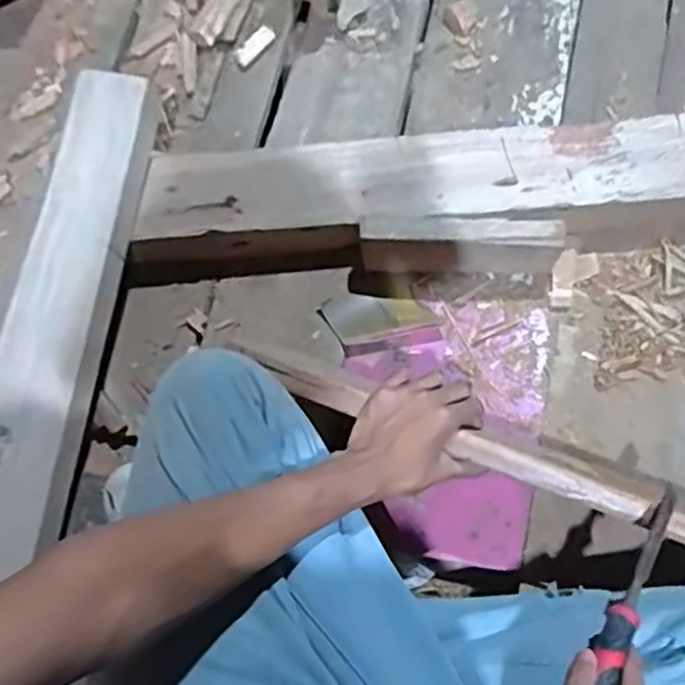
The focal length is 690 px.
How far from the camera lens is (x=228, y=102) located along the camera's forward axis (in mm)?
903

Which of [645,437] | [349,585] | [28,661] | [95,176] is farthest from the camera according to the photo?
[95,176]

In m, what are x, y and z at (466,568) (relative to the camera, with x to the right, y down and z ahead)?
(0.125, 0.229, 0.661)

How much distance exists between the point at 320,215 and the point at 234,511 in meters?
0.395

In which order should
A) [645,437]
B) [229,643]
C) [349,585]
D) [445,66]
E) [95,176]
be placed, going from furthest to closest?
[445,66] → [95,176] → [645,437] → [349,585] → [229,643]

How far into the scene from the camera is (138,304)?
0.823 m

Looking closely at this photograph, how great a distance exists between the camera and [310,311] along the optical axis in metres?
0.774

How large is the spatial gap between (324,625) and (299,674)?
0.142 feet

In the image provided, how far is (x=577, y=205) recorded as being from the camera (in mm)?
728

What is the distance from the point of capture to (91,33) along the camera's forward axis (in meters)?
0.973

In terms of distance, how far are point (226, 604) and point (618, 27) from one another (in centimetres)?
79.8

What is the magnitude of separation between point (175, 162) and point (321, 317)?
224mm

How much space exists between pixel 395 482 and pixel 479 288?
298mm

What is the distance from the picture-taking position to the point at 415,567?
672 millimetres

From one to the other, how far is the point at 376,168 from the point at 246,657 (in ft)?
1.660

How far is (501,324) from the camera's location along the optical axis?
74.8cm

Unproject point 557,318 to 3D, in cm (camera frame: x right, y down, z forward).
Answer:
(23.5, -2.3, 73.9)

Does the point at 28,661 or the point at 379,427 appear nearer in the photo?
the point at 28,661

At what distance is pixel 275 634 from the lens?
486mm

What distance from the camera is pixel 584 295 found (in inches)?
29.14

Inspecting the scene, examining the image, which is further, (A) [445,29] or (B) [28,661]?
(A) [445,29]

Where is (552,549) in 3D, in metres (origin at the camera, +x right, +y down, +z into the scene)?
(0.210, 0.206, 0.645)

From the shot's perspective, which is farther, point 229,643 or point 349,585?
point 349,585
